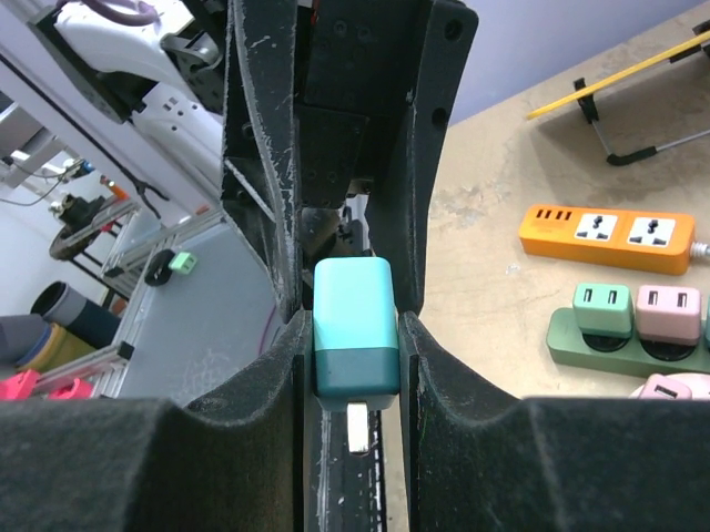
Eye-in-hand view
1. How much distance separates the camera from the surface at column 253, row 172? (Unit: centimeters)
approx. 18.1 centimeters
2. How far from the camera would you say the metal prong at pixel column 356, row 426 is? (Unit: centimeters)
approx. 12.7 centimeters
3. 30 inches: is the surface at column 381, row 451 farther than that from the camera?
no
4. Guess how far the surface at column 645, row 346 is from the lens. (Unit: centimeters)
approx. 35.2 centimeters
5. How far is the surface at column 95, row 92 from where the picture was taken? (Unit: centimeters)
approx. 43.6 centimeters
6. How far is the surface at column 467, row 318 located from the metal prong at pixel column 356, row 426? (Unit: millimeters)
approx. 387 millimeters
